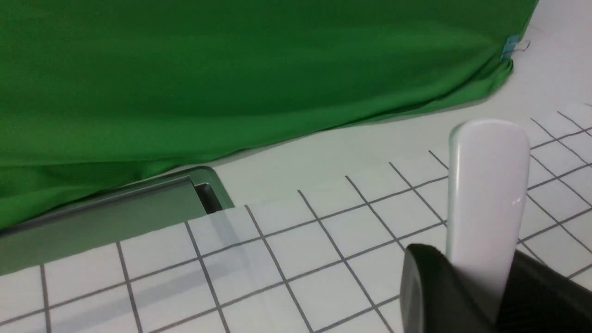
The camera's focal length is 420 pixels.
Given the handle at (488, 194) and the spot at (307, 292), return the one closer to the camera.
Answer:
The handle at (488, 194) is closer.
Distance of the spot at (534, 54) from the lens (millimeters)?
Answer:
Estimated at 573 millimeters.
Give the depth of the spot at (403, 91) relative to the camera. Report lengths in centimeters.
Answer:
Maybe 43.6 centimeters.
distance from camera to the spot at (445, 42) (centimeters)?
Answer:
Approximately 42.5 centimeters.
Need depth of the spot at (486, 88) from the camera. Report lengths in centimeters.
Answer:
That's 48.5 centimeters.
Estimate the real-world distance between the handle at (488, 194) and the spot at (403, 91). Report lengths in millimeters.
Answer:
They're about 361 millimeters apart.
